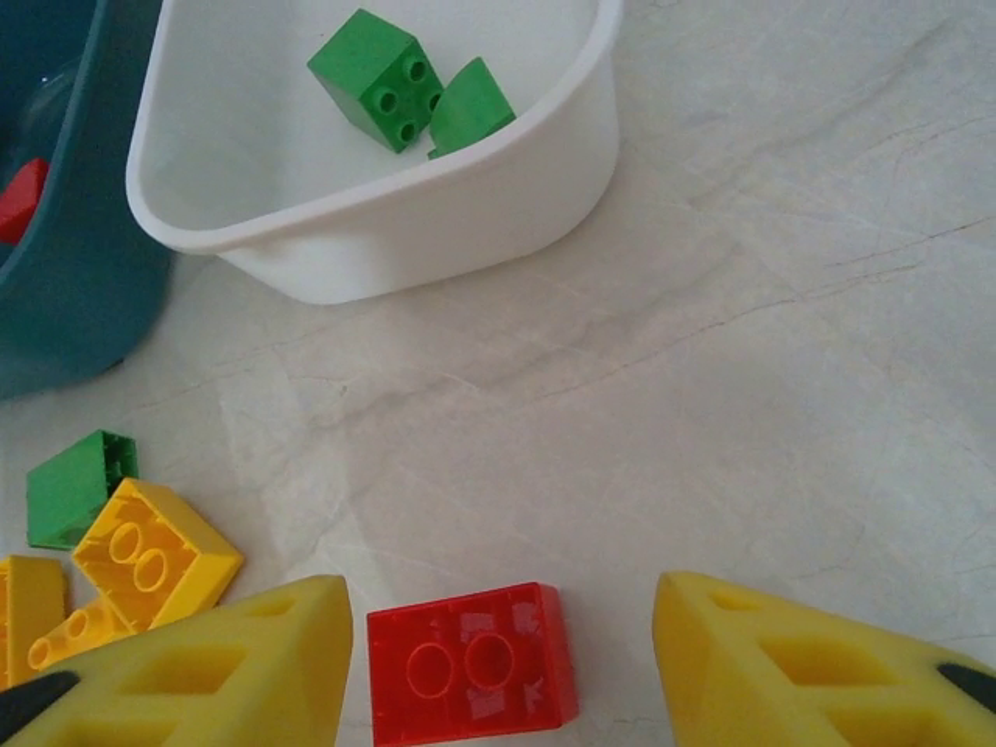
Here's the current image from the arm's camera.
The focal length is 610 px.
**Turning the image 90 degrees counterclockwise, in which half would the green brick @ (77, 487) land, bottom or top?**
bottom

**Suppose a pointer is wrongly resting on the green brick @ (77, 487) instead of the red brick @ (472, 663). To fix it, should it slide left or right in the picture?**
right

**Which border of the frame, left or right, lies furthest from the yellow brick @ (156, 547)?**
right

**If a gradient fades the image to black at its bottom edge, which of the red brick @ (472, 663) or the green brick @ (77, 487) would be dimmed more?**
the red brick

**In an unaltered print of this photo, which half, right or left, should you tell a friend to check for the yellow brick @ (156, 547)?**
left

